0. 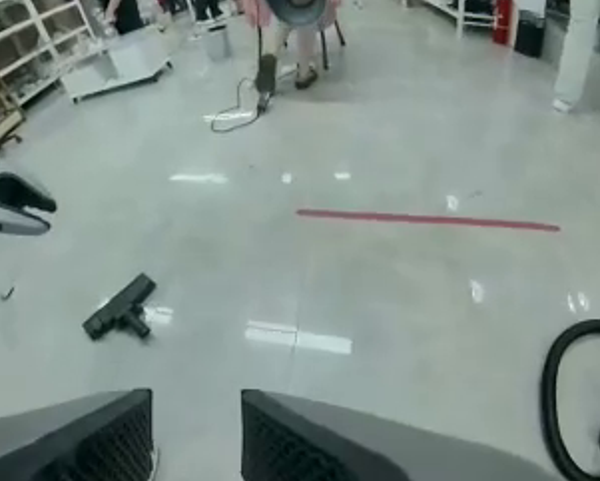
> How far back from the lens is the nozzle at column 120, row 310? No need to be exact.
The depth is 736 millimetres.
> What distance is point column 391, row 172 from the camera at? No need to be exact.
The camera is 1175 millimetres from point column 391, row 172.
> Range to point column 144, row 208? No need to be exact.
It's about 1093 millimetres away.
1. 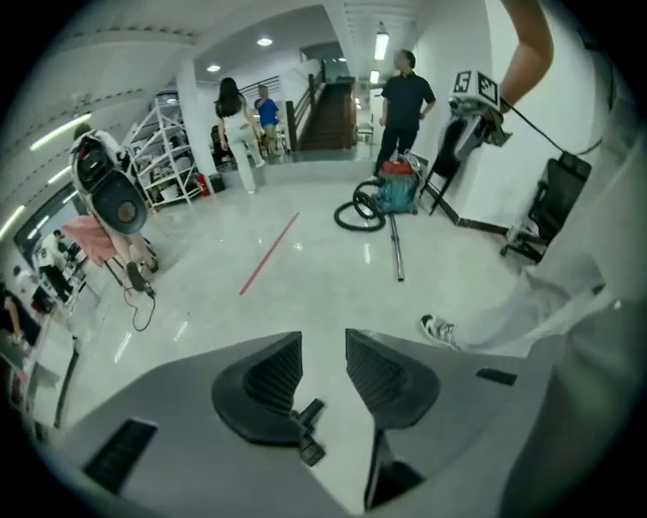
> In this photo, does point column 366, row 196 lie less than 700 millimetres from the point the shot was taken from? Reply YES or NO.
NO
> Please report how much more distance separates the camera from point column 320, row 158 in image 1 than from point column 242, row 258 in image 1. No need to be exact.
Depth difference is 1232 millimetres.
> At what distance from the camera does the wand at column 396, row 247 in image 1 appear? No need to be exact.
929 millimetres.
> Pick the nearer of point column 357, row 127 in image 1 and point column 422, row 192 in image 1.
That's point column 422, row 192 in image 1.
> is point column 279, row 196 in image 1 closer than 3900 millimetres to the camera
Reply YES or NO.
YES
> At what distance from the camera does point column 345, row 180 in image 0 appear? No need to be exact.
Looks like 1150 millimetres.
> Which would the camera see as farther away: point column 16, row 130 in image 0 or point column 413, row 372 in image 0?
That's point column 16, row 130 in image 0.
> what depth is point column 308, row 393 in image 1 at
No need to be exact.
The camera is 423 millimetres from point column 308, row 393 in image 1.
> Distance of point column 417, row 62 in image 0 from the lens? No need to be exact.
That's 1992 millimetres.
